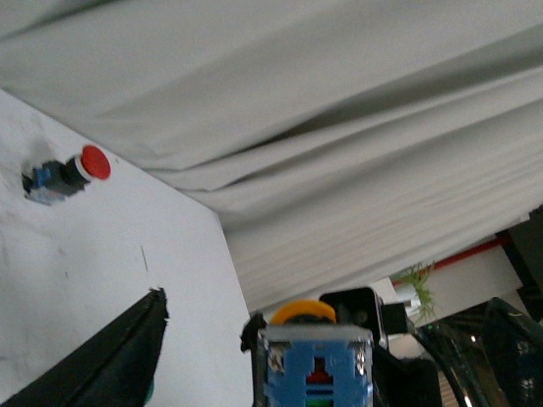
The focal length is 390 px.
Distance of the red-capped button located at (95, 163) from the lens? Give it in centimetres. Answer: approx. 38.7 cm
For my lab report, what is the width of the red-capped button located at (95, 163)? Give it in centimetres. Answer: approx. 3.4 cm
